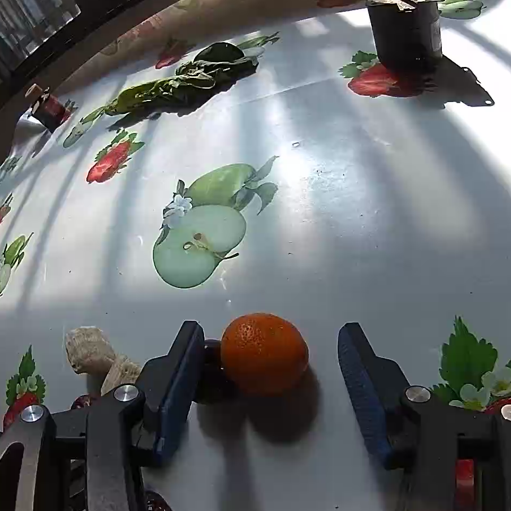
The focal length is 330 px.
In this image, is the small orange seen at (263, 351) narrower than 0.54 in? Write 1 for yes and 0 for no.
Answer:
0
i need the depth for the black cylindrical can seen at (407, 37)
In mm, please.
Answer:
194 mm.
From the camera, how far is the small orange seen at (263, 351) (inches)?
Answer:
4.2 in.
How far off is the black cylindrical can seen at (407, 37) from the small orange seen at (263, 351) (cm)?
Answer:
23.1 cm.
